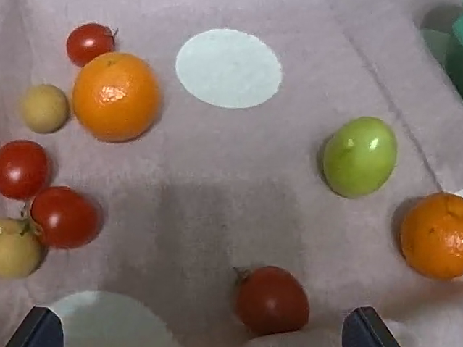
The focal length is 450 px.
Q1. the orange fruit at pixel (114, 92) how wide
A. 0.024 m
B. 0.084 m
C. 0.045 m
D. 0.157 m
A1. C.

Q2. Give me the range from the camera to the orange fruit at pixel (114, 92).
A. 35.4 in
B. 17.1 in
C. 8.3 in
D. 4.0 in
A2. C.

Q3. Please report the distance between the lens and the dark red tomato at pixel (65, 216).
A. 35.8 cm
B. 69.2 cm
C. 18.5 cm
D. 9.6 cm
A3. C.

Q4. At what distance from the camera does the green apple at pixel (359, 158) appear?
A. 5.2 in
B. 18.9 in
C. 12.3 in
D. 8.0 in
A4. D.

